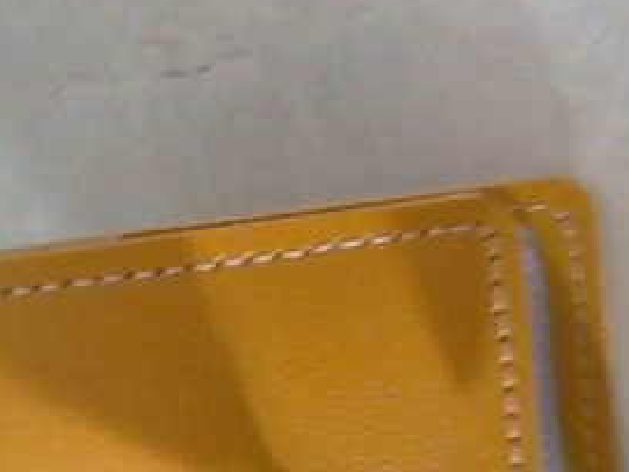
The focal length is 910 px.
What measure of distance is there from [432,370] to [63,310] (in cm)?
4.0

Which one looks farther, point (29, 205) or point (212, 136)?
point (29, 205)

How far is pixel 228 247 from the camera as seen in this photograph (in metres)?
0.099

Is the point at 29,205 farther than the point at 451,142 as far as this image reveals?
Yes

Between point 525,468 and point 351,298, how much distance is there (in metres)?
0.028

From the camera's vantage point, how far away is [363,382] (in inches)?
3.91

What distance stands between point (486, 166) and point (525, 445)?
0.038 meters

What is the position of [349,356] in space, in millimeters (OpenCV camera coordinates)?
(4, 13, 99)

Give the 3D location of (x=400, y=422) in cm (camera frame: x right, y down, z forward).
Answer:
(1.0, 2.1, 9.9)

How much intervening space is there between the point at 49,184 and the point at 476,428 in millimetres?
91

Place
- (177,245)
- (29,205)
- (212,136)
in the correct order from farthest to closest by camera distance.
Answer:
(29,205)
(212,136)
(177,245)

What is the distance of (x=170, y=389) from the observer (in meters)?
0.099

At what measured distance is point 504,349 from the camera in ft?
0.326

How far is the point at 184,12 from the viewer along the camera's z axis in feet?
0.467

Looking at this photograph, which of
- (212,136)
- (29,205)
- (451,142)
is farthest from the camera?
(29,205)

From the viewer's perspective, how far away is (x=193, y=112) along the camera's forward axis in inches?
5.62

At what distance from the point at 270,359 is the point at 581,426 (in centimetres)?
3.9

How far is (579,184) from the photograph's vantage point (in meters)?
0.112

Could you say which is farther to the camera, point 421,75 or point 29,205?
point 29,205

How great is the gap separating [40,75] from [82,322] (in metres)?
0.071

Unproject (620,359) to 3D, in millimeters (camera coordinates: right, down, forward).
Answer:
(39, 15, 111)

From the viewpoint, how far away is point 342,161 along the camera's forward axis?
0.130 m

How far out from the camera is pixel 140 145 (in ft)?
0.489
